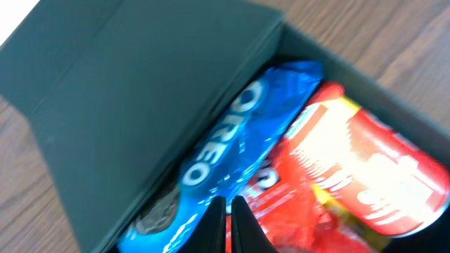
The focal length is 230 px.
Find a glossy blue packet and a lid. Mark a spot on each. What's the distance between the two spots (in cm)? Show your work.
Glossy blue packet: at (233, 148), depth ≈ 14.8 cm
Lid: at (122, 74), depth ≈ 19.4 cm
Gap across the image ≈ 11.0 cm
Depth gap = 19.4 - 14.8 = 4.6 cm
Total distance = √(gap across the image² + depth gap²) = √(11.0² + 4.6²) = 11.9 cm
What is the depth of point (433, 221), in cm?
14.5
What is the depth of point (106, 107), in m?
0.19
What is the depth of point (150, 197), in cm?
14.8
